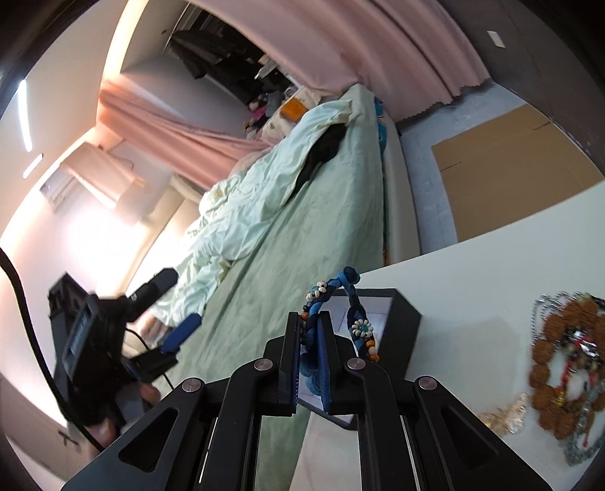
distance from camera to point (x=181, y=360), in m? 0.663 m
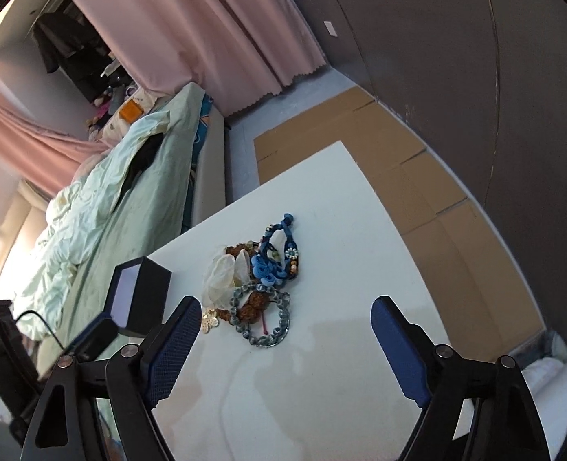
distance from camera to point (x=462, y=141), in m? 0.518 m
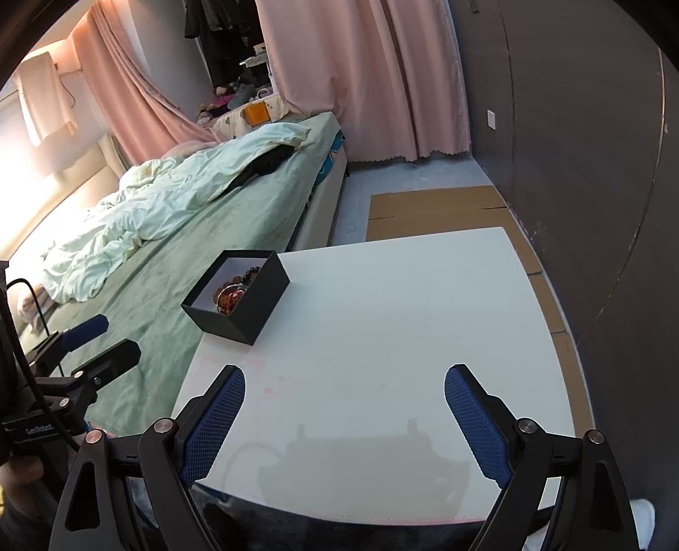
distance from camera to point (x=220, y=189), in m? 0.772 m
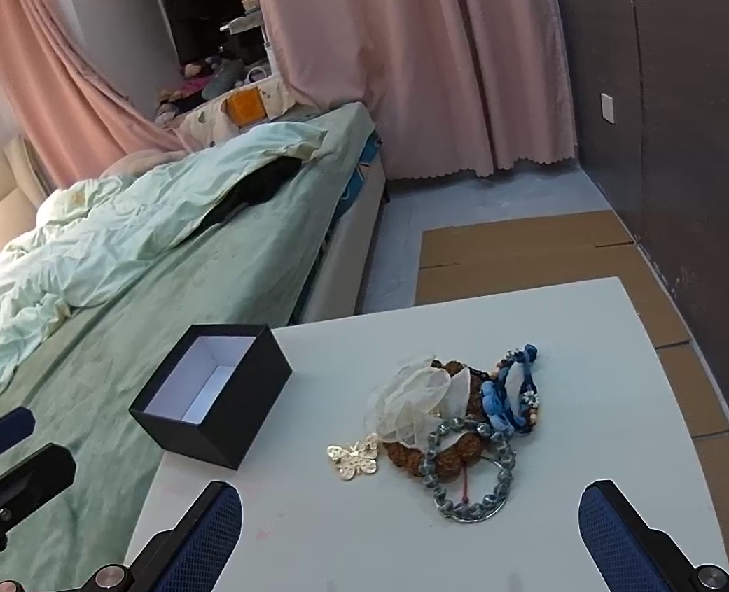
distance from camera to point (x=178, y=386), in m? 0.389 m
